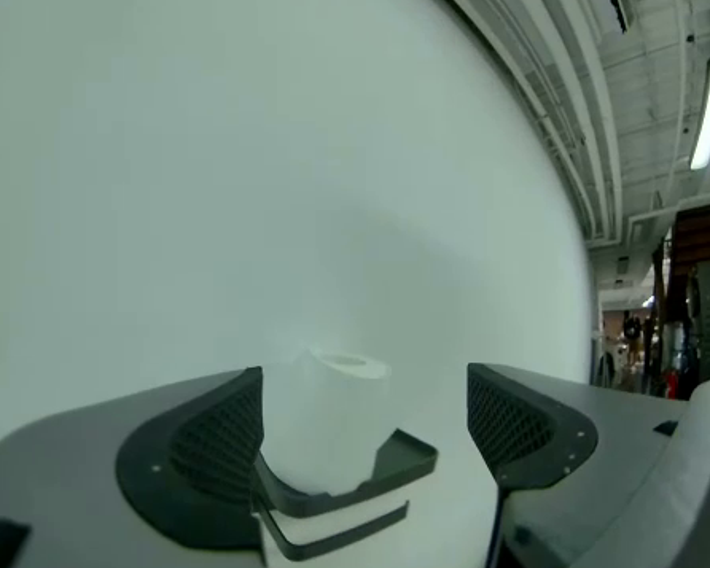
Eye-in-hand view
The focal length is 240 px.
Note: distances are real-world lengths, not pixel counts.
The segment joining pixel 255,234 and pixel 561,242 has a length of 1627 millimetres.
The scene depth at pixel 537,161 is 1007 millimetres.
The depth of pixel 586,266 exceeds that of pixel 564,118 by 1236 millimetres.
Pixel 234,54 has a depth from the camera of 184 millimetres.
